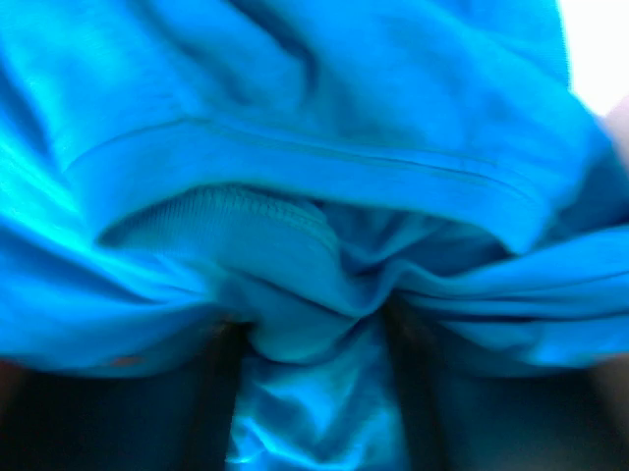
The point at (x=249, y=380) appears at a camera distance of 0.100 meters.
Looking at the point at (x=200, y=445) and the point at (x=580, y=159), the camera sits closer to the point at (x=200, y=445).
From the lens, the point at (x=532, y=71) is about 0.107 meters away.
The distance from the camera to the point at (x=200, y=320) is 0.105 meters.
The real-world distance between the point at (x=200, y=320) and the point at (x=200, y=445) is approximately 0.045 meters.
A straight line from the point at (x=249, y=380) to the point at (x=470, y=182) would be 0.080 meters long.
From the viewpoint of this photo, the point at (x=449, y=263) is 0.108 meters away.
